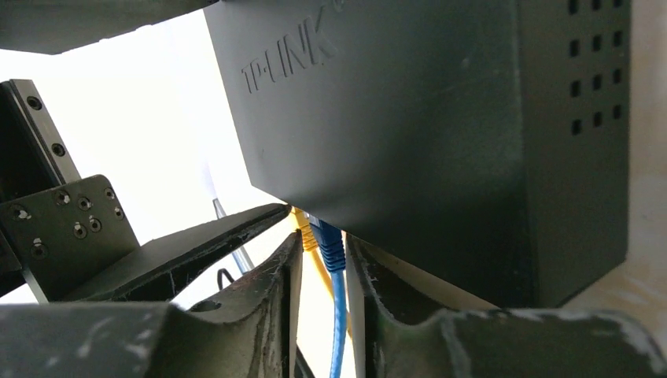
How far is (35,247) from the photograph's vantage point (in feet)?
0.389

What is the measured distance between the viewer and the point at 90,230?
0.141 m

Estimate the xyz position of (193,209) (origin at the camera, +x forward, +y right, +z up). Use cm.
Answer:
(65.7, -27.3, -3.4)

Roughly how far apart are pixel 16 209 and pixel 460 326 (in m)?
0.148

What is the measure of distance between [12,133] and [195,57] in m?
0.268

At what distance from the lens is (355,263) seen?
107mm

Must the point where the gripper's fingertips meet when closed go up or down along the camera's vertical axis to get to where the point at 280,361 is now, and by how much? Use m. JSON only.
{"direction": "down", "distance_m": 0.020}

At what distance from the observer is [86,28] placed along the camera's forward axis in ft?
0.398

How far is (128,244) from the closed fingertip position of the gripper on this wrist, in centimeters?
9.2

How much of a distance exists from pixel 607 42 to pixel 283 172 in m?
0.100

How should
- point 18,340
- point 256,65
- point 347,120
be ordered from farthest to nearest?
1. point 256,65
2. point 347,120
3. point 18,340

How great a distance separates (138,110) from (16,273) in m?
0.492

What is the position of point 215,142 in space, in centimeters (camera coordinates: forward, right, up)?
(43.1, -15.0, 6.2)

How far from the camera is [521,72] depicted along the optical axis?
0.038m

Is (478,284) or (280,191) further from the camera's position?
(280,191)

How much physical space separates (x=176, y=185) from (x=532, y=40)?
0.662 meters

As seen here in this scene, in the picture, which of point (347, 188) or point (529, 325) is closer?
point (529, 325)

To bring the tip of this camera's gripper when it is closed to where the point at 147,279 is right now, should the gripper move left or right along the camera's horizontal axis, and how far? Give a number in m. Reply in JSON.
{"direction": "left", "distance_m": 0.059}

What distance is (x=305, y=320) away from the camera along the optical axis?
28.2 centimetres

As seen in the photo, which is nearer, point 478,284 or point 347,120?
point 478,284

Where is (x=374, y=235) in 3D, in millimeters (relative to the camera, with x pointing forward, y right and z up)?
(81, 10, -10)

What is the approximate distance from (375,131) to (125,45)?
571mm

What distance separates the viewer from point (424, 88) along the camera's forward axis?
51 millimetres

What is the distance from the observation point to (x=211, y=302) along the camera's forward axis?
7.4cm

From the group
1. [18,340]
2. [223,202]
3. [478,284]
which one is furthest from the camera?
[223,202]

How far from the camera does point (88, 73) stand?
0.487m

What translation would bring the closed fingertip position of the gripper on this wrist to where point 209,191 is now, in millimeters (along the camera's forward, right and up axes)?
(511, -238, 20)
